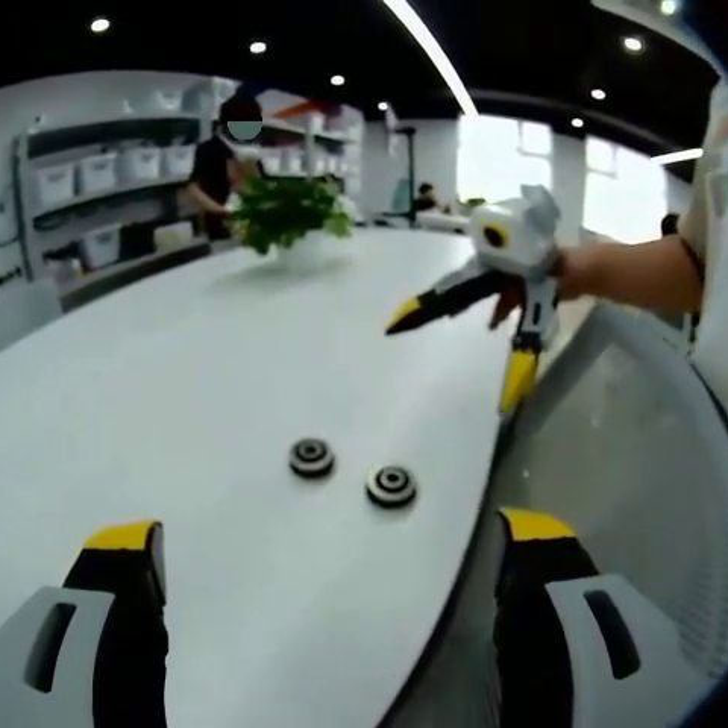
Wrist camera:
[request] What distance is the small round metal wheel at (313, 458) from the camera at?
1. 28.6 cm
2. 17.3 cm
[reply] 1
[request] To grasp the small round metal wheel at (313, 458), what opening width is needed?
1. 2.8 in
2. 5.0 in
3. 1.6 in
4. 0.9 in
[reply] 3
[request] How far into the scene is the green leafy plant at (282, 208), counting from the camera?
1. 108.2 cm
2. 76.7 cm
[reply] 2
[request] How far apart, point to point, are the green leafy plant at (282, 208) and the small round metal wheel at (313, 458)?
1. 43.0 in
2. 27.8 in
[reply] 2
